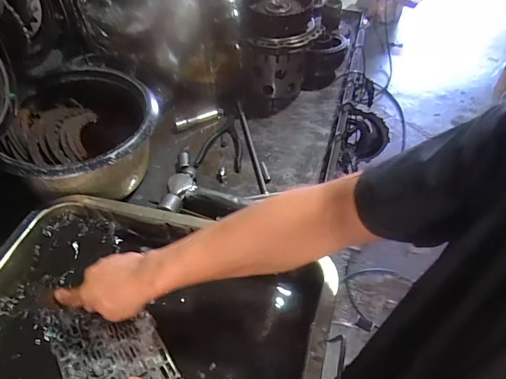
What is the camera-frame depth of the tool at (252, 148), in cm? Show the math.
Edge pixels: (238, 101), (265, 196)
Actual size parallel to the image plane: about 20.8 cm
Size in pixels = sqrt((265 - 238)^2 + (196 - 101)^2) = 99 px
Focal length: about 390 px
Distance = focal length * actual size / size in pixels = 390 * 20.8 / 99 = 81.9 cm
